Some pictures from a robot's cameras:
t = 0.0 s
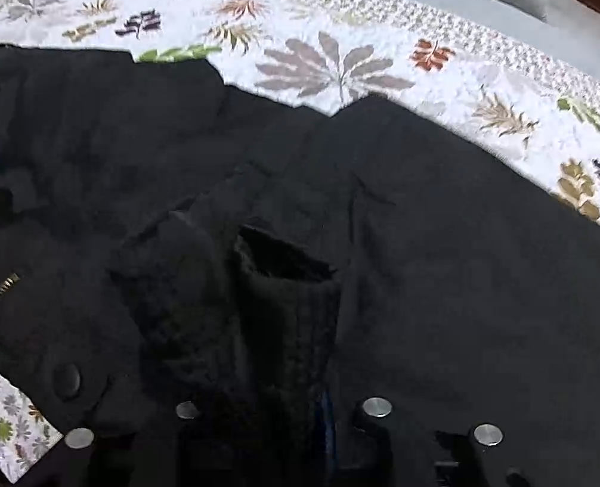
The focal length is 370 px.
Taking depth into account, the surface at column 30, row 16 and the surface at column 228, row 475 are 30in apart.
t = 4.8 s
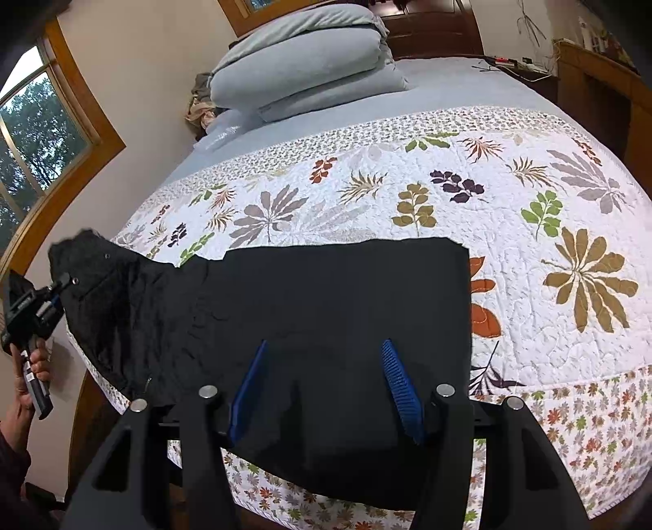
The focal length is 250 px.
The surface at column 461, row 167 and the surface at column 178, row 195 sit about 35in from each other.
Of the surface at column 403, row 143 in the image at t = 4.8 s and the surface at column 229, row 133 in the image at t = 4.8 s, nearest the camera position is the surface at column 403, row 143 in the image at t = 4.8 s.
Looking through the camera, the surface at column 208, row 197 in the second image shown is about 25in away.
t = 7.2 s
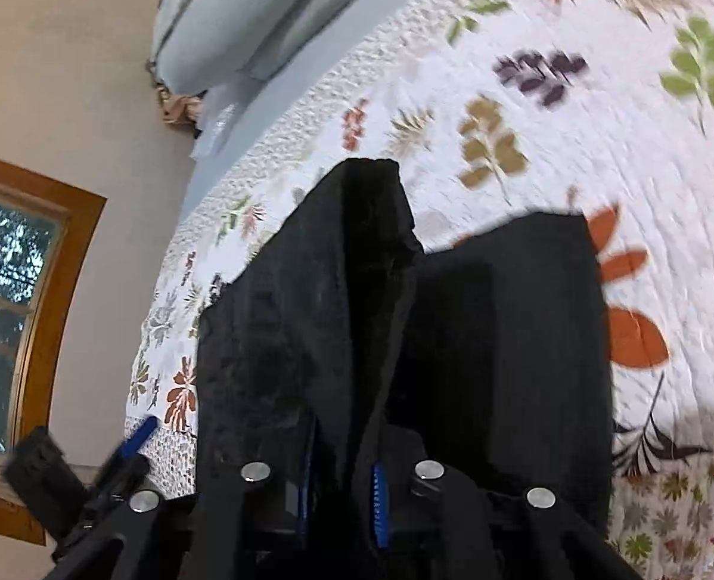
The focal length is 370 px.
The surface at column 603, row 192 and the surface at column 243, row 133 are 38in apart.
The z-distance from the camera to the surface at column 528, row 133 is 9in.
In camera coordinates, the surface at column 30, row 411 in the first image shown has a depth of 6in.
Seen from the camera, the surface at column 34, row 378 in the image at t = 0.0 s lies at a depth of 5in.
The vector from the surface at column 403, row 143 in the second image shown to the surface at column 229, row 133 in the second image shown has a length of 35in.
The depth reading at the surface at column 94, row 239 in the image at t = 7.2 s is 59in.
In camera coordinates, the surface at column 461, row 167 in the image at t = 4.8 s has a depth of 13in.
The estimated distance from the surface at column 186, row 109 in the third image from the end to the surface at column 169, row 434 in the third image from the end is 8in.
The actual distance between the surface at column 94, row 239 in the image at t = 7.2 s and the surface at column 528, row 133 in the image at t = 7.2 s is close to 76in.
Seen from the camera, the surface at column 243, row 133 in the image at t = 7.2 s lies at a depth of 37in.
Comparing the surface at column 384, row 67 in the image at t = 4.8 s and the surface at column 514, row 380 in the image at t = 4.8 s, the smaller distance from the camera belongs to the surface at column 514, row 380 in the image at t = 4.8 s.
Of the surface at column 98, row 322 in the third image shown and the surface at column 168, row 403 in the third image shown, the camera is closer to the surface at column 168, row 403 in the third image shown.
